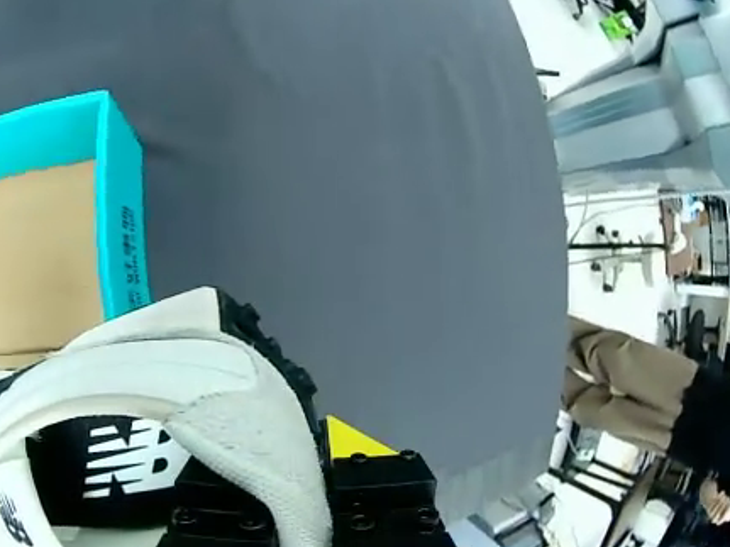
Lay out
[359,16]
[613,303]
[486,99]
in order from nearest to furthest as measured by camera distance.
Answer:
[359,16] → [486,99] → [613,303]

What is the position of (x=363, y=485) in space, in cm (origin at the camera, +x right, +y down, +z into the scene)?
(0.1, 5.2, 7.8)

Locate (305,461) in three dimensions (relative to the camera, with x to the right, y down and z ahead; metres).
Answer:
(-0.013, 0.046, 0.078)

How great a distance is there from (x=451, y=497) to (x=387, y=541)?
0.556 metres

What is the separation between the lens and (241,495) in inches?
2.77

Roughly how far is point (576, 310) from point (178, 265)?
2032mm

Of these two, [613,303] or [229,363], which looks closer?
[229,363]

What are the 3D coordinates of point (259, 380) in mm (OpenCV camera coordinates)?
(-26, 27, 84)

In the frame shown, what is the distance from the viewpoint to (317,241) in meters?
0.397

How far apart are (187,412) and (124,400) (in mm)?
17

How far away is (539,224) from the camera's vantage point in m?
0.549

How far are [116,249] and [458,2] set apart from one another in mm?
655

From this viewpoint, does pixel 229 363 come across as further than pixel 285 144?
No

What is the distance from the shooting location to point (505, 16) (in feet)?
1.783

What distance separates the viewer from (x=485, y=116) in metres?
0.501

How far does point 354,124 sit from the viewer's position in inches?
16.26

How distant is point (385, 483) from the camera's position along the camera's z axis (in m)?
0.079

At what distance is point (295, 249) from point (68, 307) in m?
0.264

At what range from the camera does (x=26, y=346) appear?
25.6 centimetres

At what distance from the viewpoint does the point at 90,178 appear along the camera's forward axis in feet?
0.952

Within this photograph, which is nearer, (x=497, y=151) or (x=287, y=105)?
(x=287, y=105)

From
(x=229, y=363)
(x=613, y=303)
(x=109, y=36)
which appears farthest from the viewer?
(x=613, y=303)

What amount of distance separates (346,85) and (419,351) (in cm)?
35.2
